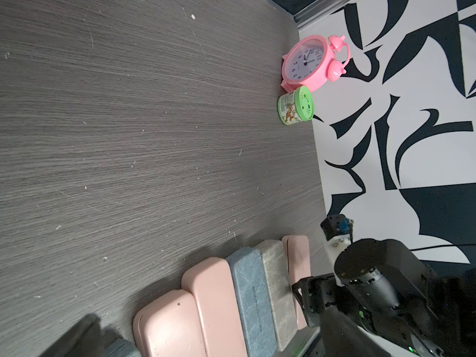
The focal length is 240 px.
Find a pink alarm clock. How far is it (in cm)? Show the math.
Position in the image: (311, 66)
Edge pixels: (315, 35), (315, 89)
Size in the image = 89 - 35 = 54 px
Real size ≈ 11.1 cm
Depth = focal length · real size / size in the image = 240 · 11.1 / 54 = 49.3 cm
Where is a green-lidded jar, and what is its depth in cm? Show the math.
Position in the image: (294, 103)
Edge pixels: (277, 110), (312, 101)
Size in the image = √((312 - 277)² + (110 - 101)²) = 36 px
Real size ≈ 7.6 cm
Depth = focal length · real size / size in the image = 240 · 7.6 / 36 = 50.7 cm
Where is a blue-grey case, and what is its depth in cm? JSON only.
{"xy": [244, 261], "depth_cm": 35.5}
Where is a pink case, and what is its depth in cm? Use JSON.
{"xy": [208, 281], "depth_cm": 30.7}
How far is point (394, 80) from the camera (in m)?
0.581
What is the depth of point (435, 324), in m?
0.224
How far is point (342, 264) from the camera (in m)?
0.259
